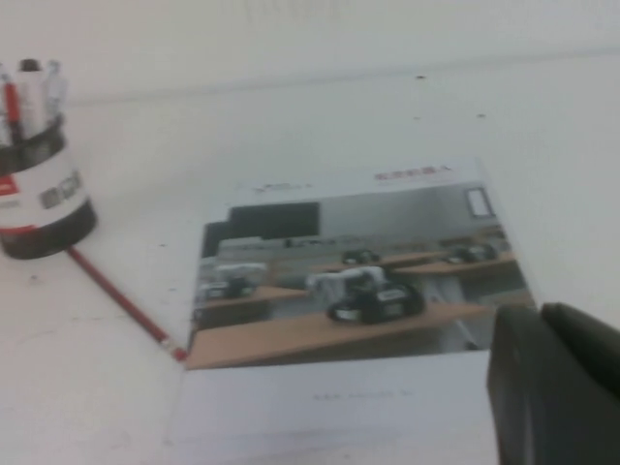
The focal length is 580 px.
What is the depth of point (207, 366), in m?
0.37
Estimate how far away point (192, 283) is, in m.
0.44
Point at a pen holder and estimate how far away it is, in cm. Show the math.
Location: (46, 210)
Endpoints: (19, 144), (55, 252)
Span in the image = sqrt((55 - 19)^2 + (252 - 144)^2) = 114 px
Real span: about 9.8 cm
Distance = focal length * real span / span in the image = 580 * 9.8 / 114 = 49.9 cm
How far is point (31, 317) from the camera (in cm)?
43.8
